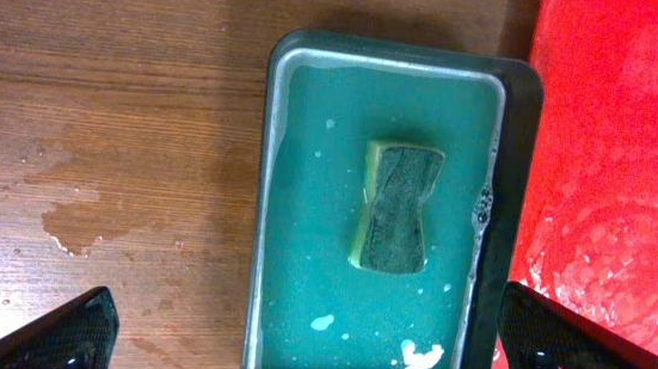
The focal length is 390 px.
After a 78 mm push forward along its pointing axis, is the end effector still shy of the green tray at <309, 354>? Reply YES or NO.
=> YES
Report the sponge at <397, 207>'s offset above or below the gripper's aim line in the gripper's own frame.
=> down 76 mm
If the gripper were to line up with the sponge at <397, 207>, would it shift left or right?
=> right
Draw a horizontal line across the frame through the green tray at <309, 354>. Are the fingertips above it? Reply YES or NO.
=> YES
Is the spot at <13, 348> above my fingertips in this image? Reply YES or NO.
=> NO
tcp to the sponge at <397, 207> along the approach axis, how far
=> around 170 mm
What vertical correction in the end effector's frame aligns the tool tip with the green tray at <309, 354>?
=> down 190 mm
